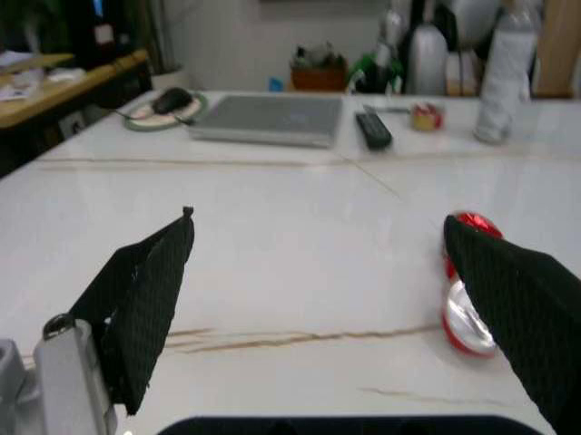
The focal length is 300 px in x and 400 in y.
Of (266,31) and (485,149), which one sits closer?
(485,149)

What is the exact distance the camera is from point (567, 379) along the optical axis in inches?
2.74

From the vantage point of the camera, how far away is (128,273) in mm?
82

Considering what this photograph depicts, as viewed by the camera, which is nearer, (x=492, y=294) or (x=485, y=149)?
(x=492, y=294)

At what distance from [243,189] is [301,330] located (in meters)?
0.24

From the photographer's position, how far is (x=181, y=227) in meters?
0.11

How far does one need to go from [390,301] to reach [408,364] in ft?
0.19

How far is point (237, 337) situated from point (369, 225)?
0.689ft

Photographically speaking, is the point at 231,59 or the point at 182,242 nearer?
the point at 182,242

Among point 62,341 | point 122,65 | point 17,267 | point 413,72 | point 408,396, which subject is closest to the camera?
point 62,341

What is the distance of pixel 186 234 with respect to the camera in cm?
11.3

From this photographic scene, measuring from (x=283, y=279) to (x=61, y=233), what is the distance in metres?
0.35

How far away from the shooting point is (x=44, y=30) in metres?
2.11

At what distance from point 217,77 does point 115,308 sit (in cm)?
267.8

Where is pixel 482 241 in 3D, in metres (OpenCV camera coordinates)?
(0.065, 0.005, 0.096)

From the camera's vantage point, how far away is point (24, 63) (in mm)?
1514

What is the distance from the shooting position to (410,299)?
1.021 feet

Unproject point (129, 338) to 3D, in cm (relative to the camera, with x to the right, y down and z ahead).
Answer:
(-4.0, 2.3, 7.4)

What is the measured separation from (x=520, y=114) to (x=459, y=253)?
66.6 centimetres

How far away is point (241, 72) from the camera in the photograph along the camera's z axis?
2.45m

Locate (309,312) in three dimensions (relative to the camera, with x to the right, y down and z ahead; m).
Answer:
(0.025, 0.074, 0.312)

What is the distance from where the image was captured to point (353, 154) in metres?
0.53

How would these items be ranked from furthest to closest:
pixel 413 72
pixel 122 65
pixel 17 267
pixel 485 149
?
pixel 122 65
pixel 413 72
pixel 485 149
pixel 17 267
